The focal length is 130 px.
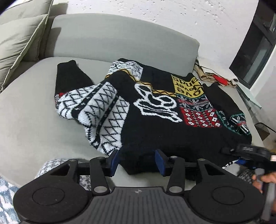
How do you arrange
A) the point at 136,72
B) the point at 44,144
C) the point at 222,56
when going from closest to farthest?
1. the point at 44,144
2. the point at 136,72
3. the point at 222,56

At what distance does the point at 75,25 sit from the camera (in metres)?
0.444

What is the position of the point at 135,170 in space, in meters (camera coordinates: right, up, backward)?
(-0.008, -0.078, -0.208)

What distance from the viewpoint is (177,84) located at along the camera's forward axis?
0.495 m

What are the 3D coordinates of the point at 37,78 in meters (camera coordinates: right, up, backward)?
(-0.364, 0.161, -0.337)

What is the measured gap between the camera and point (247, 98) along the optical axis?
2.102 ft

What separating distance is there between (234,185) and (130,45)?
620mm

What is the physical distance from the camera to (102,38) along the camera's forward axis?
49.6 cm

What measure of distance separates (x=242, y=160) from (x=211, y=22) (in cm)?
75.1

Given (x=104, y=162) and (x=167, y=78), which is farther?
(x=167, y=78)

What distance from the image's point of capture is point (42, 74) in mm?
357

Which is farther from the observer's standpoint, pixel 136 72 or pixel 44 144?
pixel 136 72

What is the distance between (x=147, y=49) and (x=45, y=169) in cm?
59.4

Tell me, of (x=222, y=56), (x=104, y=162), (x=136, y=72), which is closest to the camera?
(x=104, y=162)

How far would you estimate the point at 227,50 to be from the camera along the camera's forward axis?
61.9cm

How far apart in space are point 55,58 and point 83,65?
7.22 inches

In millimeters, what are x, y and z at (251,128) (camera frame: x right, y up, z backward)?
(419, -17, -359)

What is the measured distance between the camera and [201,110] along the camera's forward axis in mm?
399

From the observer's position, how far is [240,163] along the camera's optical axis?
258 mm

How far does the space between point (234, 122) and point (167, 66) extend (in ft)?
1.327

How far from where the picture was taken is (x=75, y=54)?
1.664ft

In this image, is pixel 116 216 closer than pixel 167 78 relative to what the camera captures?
Yes

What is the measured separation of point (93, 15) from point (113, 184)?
0.689 metres
